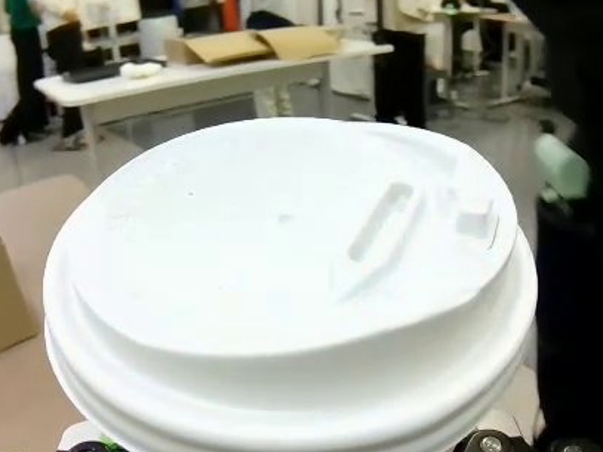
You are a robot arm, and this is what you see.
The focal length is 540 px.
Give me the depth of the point at (421, 3). 284 cm
Which is the more faraway one, the point at (500, 448) or the point at (55, 61)? the point at (55, 61)
Say the depth of the point at (455, 132). 380 cm
Which is the more distant of the point at (196, 2) and the point at (534, 131)? the point at (196, 2)
what is distance of the point at (182, 17) to the camera 511 cm
